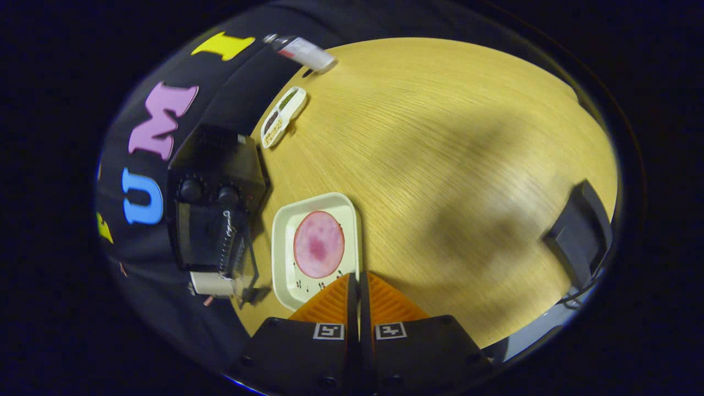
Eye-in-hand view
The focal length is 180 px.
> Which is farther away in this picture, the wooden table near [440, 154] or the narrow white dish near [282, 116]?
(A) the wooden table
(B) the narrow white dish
(B) the narrow white dish
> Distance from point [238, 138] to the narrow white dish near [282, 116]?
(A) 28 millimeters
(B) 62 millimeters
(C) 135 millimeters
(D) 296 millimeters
(C) 135 millimeters
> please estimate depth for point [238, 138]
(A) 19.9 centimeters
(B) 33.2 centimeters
(B) 33.2 centimeters
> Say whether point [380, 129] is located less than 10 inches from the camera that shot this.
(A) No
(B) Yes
(B) Yes
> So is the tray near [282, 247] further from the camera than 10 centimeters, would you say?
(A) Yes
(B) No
(A) Yes
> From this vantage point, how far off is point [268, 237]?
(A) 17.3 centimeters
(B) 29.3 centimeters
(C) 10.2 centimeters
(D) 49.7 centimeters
(B) 29.3 centimeters
